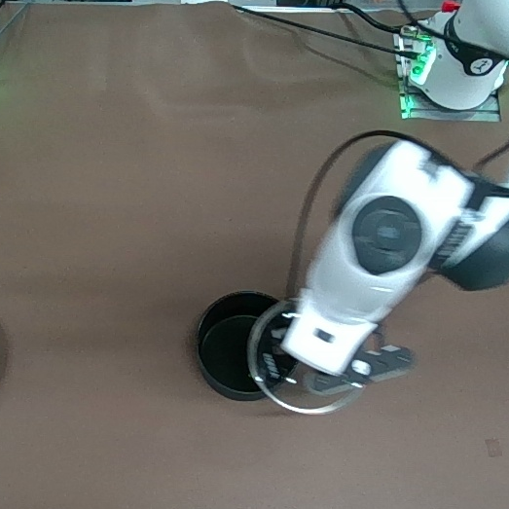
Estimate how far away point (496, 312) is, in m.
1.119
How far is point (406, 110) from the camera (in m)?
1.253
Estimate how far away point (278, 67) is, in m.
1.267
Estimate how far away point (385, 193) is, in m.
0.544
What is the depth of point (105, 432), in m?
1.049
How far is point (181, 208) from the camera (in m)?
1.183
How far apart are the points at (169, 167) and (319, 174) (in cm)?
28.7
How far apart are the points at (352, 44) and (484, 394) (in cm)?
74.5
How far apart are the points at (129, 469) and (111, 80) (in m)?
0.758
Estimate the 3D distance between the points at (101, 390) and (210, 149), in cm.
50.5
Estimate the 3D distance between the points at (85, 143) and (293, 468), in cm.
72.1
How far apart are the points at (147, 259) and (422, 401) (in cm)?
53.6
